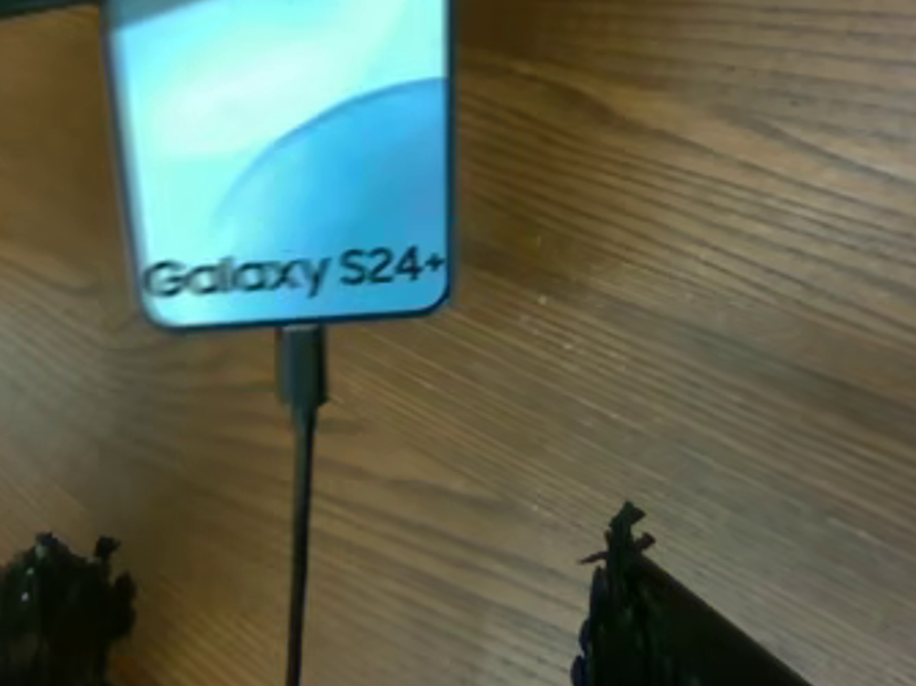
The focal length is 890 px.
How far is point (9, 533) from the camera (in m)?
0.537
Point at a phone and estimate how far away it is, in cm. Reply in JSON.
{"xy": [281, 67], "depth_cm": 19.9}
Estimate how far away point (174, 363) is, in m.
0.456
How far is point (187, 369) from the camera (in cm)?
45.1
